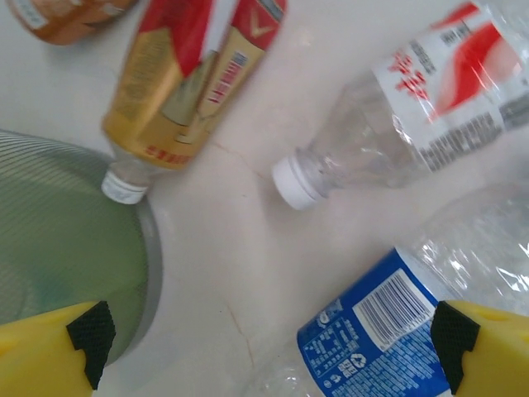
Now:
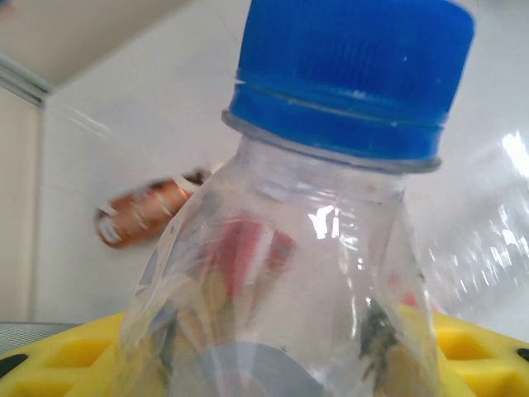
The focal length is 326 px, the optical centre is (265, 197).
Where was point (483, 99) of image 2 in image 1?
out of view
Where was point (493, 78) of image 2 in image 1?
out of view
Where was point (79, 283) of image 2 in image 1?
[30, 101]
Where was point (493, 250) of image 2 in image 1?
out of view
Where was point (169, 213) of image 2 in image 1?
out of view
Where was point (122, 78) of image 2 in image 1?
out of view
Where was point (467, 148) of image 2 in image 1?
out of view
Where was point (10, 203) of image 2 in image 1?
out of view
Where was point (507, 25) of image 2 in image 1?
out of view
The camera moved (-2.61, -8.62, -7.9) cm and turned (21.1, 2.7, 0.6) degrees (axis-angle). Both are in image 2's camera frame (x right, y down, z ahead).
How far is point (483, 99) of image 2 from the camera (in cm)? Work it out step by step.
Match in image 1: out of view, so can't triangulate
Depth ≈ 30.4 cm
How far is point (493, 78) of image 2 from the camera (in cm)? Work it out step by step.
Match in image 1: out of view, so can't triangulate
Depth ≈ 30.6 cm
